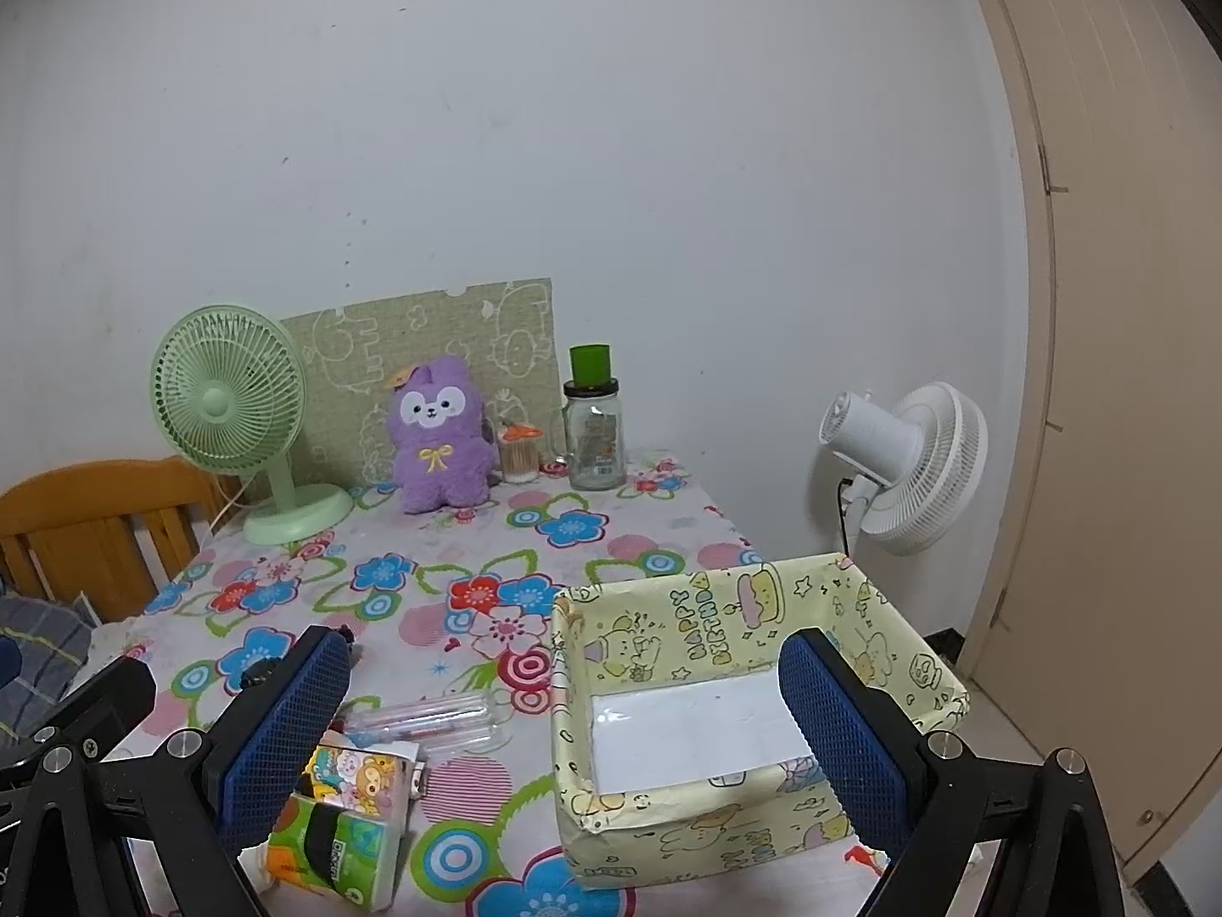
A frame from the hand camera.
<question>Can you estimate how wide the purple plush toy actually is?</question>
<answer>around 12.4 cm</answer>
<question>Could you estimate how far the white floor fan located at 917,455 is from the camera?</question>
<answer>around 66.6 cm</answer>
<question>camera to the green desk fan located at 229,390 distance pls</question>
<answer>around 51.4 cm</answer>
